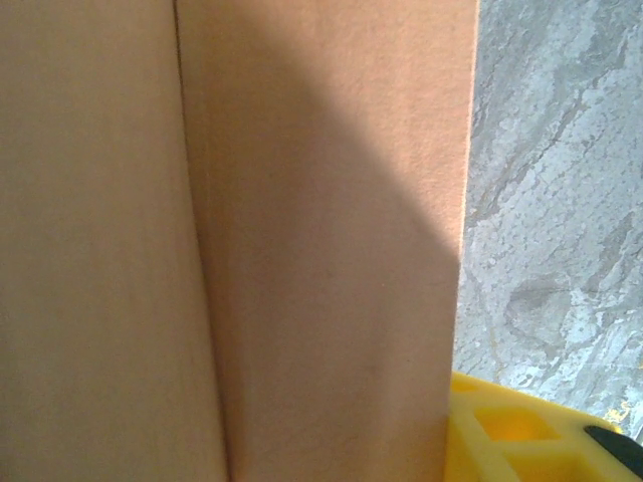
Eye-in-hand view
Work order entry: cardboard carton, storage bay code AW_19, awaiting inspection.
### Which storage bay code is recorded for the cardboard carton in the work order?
AW_19

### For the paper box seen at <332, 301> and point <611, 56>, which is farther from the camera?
point <611, 56>

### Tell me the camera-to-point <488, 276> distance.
16.7 cm

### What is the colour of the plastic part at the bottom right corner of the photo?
Bright yellow

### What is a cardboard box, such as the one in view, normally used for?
Storing or shipping goods

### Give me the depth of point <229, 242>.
5.1 cm

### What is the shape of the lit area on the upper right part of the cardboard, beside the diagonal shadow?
Roughly triangular

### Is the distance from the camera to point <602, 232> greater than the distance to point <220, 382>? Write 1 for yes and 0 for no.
1

